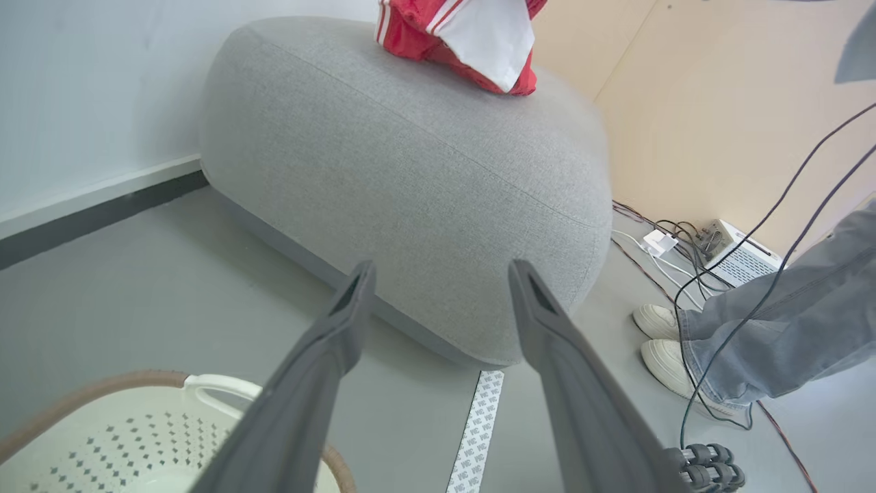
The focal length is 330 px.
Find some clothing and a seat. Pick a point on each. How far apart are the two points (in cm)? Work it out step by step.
Clothing: at (472, 48), depth ≈ 40.2 cm
Seat: at (410, 172), depth ≈ 36.9 cm
Gap in the image plane ≈ 17.8 cm
Depth gap = 40.2 − 36.9 = 3.3 cm
Total distance = √(gap in the image plane² + depth gap²) = √(17.8² + 3.3²) = 18.1 cm
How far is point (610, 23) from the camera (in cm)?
118.5
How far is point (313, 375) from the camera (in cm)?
7.3
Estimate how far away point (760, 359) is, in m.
0.576
